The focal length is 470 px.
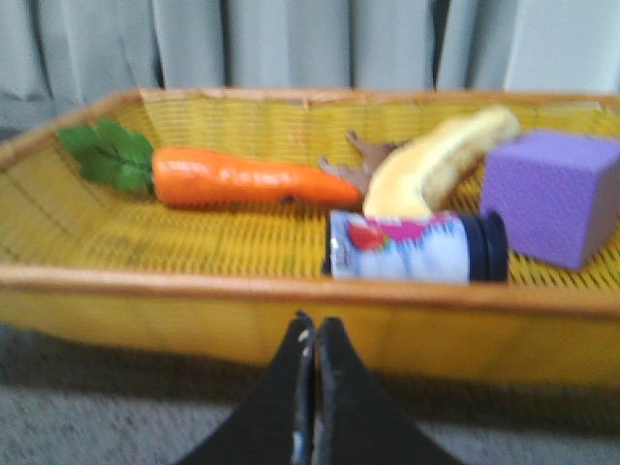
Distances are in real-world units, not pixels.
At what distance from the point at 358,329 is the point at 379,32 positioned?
0.46 m

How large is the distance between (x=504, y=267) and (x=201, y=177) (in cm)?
22.0

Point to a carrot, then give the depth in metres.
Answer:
(243, 178), 0.352 metres

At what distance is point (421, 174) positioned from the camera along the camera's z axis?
0.30 m

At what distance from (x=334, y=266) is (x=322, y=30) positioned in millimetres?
428

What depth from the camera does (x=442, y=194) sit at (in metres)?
0.30

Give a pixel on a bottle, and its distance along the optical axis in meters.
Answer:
(417,247), 0.230 meters

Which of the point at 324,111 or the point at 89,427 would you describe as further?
the point at 324,111

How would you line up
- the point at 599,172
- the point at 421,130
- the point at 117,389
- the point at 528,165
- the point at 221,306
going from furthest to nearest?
the point at 421,130 > the point at 528,165 > the point at 599,172 > the point at 117,389 > the point at 221,306

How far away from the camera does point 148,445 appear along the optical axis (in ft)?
0.67

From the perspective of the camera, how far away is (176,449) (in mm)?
202

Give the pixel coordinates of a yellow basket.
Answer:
(117, 292)

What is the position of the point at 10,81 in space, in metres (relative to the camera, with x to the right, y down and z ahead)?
(-0.427, -0.198, 0.672)

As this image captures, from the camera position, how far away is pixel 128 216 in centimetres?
35.4

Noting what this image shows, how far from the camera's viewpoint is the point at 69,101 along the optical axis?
2.168 feet

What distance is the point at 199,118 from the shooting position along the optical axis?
17.49 inches

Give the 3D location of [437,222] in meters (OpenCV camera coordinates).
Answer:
(0.063, 0.000, 0.243)

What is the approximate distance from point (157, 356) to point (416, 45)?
1.516 ft

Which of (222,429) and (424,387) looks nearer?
(222,429)

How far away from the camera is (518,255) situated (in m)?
0.30
